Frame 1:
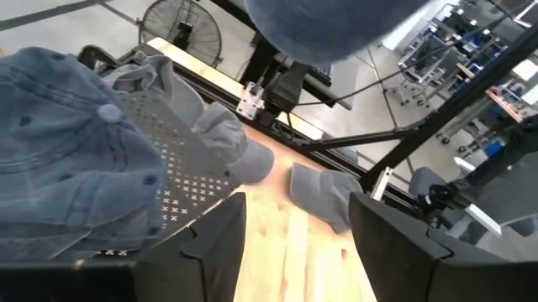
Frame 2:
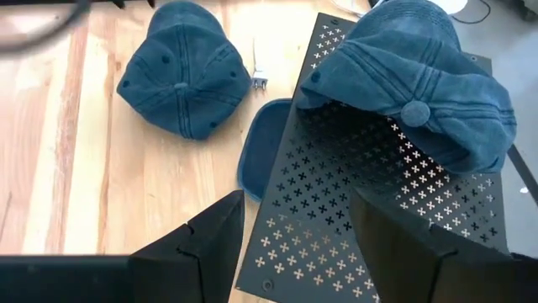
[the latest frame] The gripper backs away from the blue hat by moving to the left.
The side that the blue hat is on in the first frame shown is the left.
